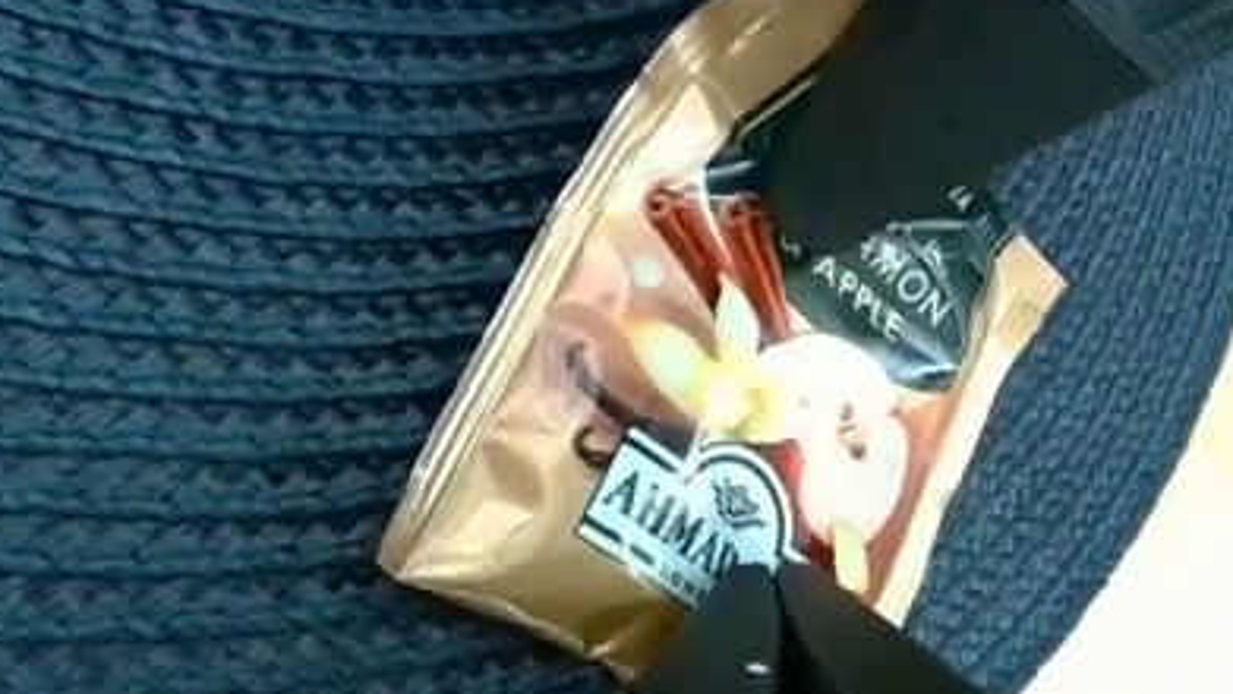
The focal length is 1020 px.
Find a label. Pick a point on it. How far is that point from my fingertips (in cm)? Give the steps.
Where the fingertips would meet: at (737, 615), depth: about 11.0 cm
Label: at (685, 518), depth: about 9.5 cm
Ahead = object depth - fingertip depth = 9.5 - 11.0 = -1.5 cm
Right of the fingertips: about -0.6 cm
Down from the fingertips: about -1.1 cm
Total distance = sqrt(ahead^2 + right^2 + down^2) = sqrt((-1.5)^2 + (-0.6)^2 + (-1.1)^2) = 2.0 cm
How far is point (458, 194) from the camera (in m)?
0.092
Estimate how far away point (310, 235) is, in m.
0.084
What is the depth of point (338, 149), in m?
0.087
